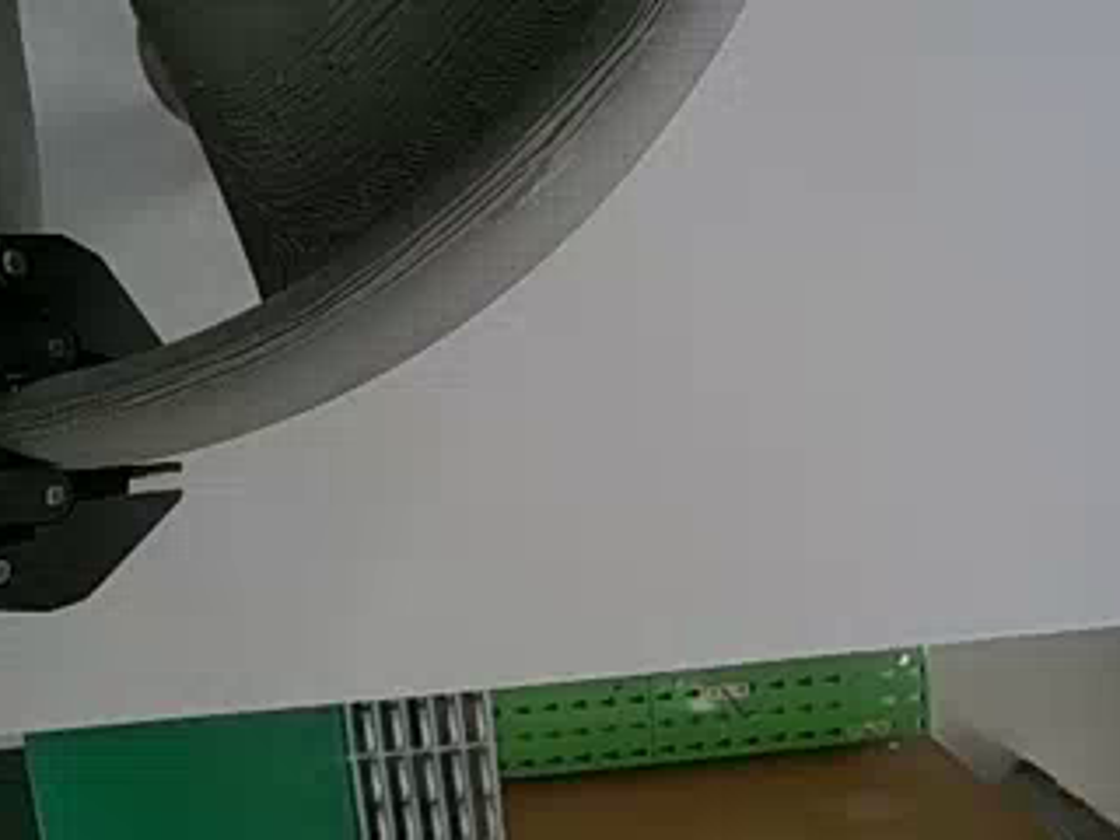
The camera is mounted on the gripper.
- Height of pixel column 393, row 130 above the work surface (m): 0.237
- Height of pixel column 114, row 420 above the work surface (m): 0.259
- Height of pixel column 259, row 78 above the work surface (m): 0.233
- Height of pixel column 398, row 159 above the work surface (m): 0.237
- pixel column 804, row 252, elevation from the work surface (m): 0.000
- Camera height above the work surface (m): 0.362
